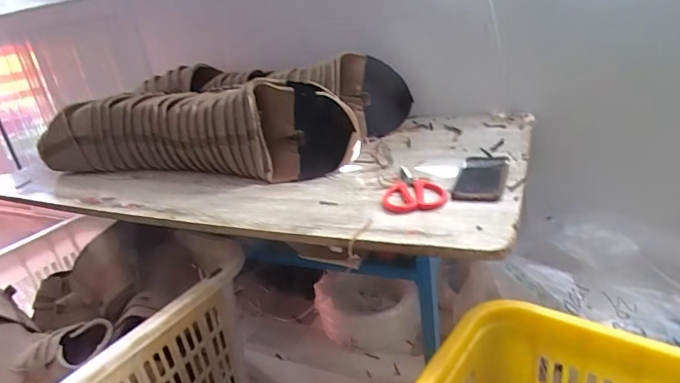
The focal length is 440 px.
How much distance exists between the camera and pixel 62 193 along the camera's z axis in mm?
1007

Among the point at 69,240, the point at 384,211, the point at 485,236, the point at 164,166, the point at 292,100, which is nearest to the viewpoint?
the point at 485,236

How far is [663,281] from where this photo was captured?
2.820ft

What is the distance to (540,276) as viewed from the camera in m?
0.913

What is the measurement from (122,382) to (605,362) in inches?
27.94

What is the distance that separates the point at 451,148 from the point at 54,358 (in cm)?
80.8

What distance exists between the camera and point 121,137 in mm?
1027

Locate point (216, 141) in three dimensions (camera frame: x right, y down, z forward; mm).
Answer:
(-250, -100, 880)

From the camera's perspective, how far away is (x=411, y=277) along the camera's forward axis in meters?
0.835

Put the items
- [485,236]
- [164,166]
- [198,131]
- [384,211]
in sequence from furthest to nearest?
[164,166], [198,131], [384,211], [485,236]

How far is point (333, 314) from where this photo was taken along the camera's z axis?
1173 millimetres

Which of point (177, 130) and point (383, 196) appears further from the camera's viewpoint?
point (177, 130)

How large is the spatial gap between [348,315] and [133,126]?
2.302 feet

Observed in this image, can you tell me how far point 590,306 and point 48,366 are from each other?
98.1 cm

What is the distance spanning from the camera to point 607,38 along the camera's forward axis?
1.034m

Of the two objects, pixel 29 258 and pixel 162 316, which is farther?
pixel 29 258

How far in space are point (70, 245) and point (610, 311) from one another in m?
1.267

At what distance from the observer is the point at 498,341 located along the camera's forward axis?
642 mm

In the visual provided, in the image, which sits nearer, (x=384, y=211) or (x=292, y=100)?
(x=384, y=211)

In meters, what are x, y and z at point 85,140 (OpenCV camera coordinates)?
(-0.615, -0.123, 1.054)

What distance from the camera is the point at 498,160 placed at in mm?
767

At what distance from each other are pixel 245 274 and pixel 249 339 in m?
0.334

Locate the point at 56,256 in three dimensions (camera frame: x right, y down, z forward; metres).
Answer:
(-0.732, 0.169, 1.130)
